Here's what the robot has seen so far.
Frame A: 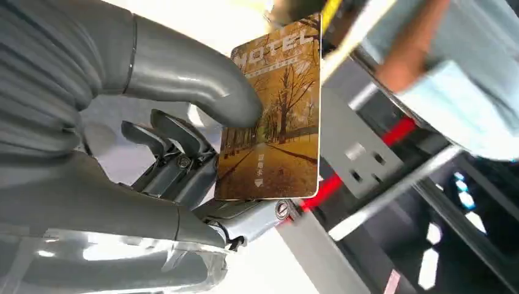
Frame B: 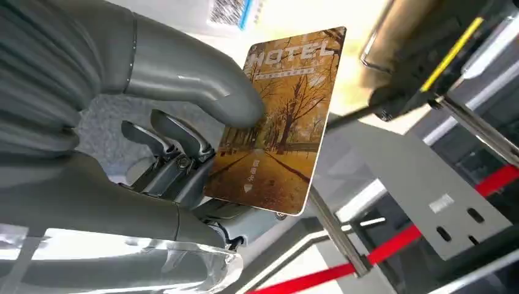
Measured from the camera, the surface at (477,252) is 29.6 inches away.
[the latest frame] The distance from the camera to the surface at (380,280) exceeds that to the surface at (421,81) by 101.7 inches.
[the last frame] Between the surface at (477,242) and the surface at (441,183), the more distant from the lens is the surface at (441,183).
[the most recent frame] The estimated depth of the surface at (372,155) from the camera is 42.4 inches.
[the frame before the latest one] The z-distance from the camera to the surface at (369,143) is 39.6 inches.
